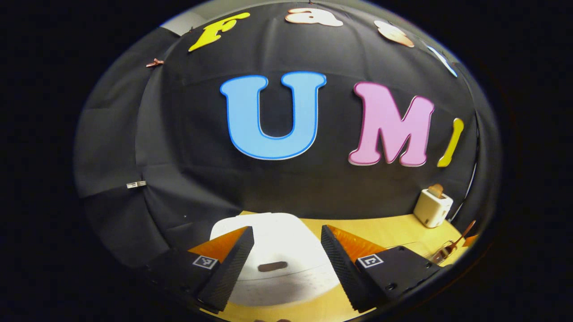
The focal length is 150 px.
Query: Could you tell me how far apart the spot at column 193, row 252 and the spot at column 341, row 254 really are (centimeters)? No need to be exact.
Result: 11 centimeters
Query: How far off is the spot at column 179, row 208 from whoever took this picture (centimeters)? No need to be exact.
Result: 53 centimeters
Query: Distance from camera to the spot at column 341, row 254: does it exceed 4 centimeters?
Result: yes
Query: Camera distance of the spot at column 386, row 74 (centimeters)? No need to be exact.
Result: 29 centimeters
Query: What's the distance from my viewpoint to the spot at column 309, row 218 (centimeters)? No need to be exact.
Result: 60 centimeters
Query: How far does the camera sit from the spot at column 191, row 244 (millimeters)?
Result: 529 millimeters
